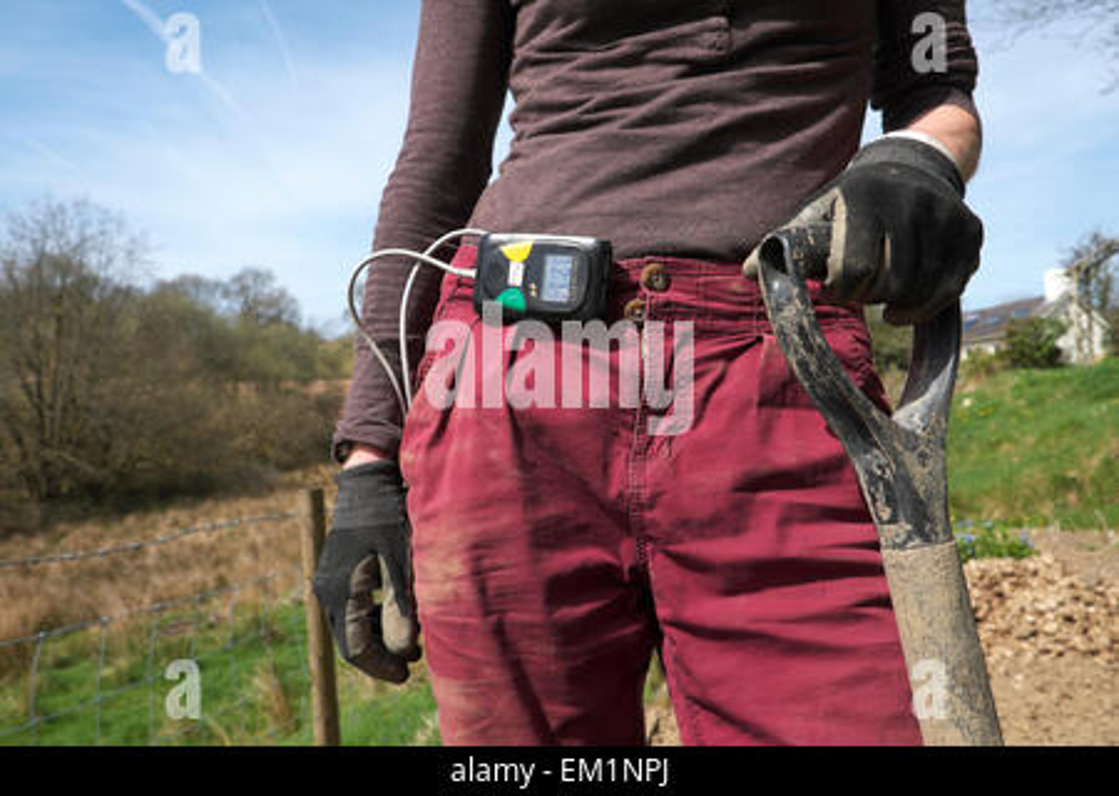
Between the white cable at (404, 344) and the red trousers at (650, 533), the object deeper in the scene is the white cable.
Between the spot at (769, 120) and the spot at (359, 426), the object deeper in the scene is the spot at (359, 426).
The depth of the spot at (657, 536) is 71.6 centimeters.
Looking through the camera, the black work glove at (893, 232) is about 66.9 centimeters away.
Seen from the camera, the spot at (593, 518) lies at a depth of 72.7 centimeters.
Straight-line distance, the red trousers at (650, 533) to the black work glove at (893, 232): 26.1 centimeters.
